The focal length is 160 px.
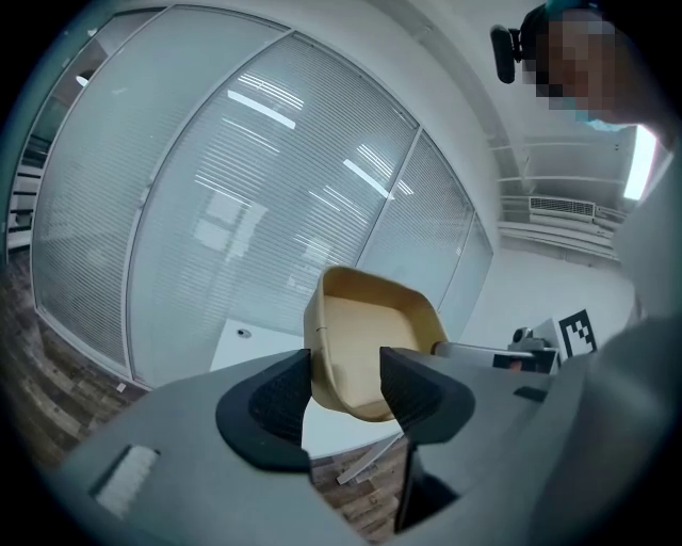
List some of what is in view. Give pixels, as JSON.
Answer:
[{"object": "container", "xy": [368, 331]}]

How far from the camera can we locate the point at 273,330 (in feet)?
2.605

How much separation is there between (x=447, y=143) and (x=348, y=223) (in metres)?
1.205

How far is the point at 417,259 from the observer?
1135 millimetres

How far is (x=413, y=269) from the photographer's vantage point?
114.4 cm

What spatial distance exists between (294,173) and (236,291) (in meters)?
0.617

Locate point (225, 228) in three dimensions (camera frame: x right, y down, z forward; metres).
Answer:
(-0.506, -0.189, 0.595)

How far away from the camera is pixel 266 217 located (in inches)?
26.12

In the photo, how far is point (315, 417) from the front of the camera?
42.7 centimetres

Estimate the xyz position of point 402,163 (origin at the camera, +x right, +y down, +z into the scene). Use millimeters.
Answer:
(385, -699, 883)

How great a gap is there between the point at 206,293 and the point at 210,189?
464 mm

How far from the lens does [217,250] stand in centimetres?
59.9

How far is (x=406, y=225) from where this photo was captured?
3.339 feet

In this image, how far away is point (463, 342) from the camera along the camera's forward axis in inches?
74.69

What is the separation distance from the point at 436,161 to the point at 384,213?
737 millimetres

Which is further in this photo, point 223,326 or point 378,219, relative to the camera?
point 378,219

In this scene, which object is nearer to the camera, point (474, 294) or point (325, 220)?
point (325, 220)

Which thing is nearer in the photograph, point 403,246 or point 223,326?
point 223,326
